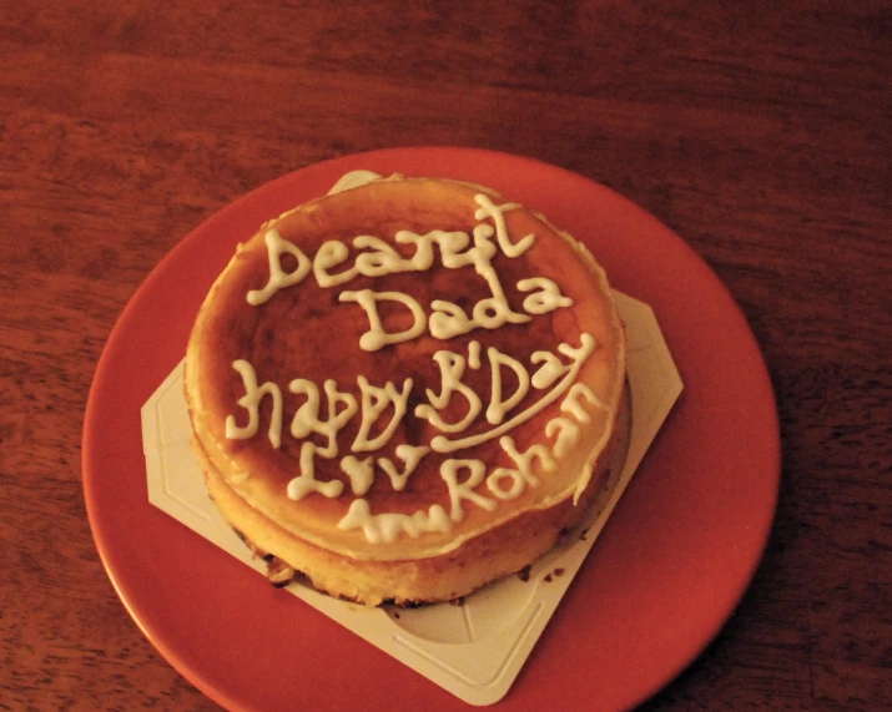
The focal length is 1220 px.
* **camera depth of the surface at (x=404, y=238):** 467 mm.
* **direct distance the birthday cake at (x=406, y=388)–the surface at (x=86, y=213):** 201 mm.
* **camera-to-surface at (x=475, y=606) distance:** 432 mm.
* **depth of the birthday cake:** 436 mm.
* **the surface at (x=86, y=213) depth from viewpoint:** 550 mm.
* **depth reading for the surface at (x=678, y=262):** 505 mm.
